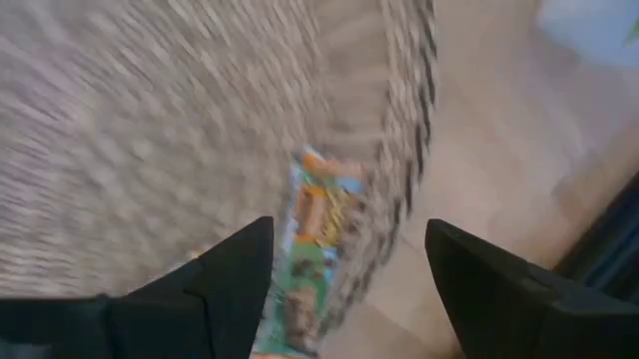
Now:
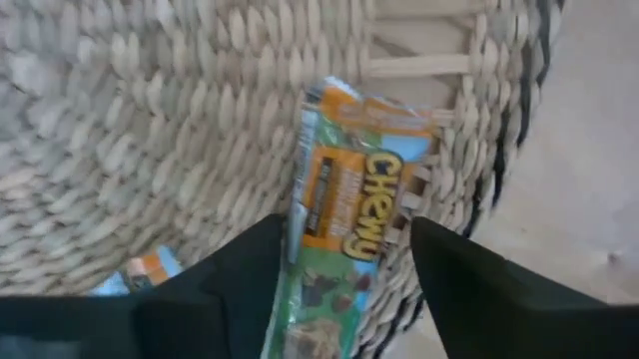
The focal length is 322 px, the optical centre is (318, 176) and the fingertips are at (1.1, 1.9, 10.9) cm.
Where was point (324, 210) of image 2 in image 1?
[308, 220]
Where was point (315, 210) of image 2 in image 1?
[302, 220]
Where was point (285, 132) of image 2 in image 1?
[281, 178]
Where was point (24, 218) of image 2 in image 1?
[129, 231]
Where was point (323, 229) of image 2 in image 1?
[307, 230]
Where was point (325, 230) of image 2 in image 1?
[308, 231]
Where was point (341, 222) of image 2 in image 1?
[317, 226]
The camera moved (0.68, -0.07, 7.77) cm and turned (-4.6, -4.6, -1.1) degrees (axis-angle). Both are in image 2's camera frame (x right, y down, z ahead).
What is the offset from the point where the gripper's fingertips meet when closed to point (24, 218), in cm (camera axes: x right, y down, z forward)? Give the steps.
Same point in image 1: (129, 231)
Lens distortion: small
Without the rotation = (129, 231) rotated by (4.6, 4.6, 1.1) degrees = (163, 200)
Disparity in x = 163 - 24 = 139 px
Pixels from centre = 163 - 318 = -155 px
Depth = (focal length · move right - pixels from centre · move ahead) / disparity = (322 · 0.68 - (-155) · 7.77) / 139 = (218.96 - (-1204.35)) / 139 = 1423.31 / 139 = 10.2 cm
Right of the camera ≈ -9.5 cm
Down from the camera ≈ 1.4 cm
From the fingertips = (right, down, depth) - fingertips = (-9.5, 1.4, 10.2) - (1.1, 1.9, 10.9) = (-10.6, -0.5, -0.7) cm
Is that point where the fingertips would close? no
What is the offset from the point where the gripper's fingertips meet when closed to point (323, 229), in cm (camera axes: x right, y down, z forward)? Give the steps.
Same point in image 1: (307, 230)
Lens distortion: small
Without the rotation = (307, 230) rotated by (4.6, 4.6, 1.1) degrees = (332, 204)
Disparity in y = 204 - 229 = -25 px
Pixels from centre = 204 - 176 = 28 px
Depth = (focal length · move down - pixels from centre · move ahead) / disparity = (322 · (-0.07) - 28 · 7.77) / (-25) = (-22.54 - 217.56) / (-25) = -240.1 / (-25) = 9.6 cm
Right of the camera = (x - centre x) · depth / focal length = (323 - 318) · 9.6 / 322 = 0.1 cm
Down from the camera = (y - centre y) · depth / focal length = (229 - 176) · 9.6 / 322 = 1.6 cm
From the fingertips = (right, down, depth) - fingertips = (0.1, 1.6, 9.6) - (1.1, 1.9, 10.9) = (-1.0, -0.3, -1.3) cm
Is that point where the fingertips would close? yes
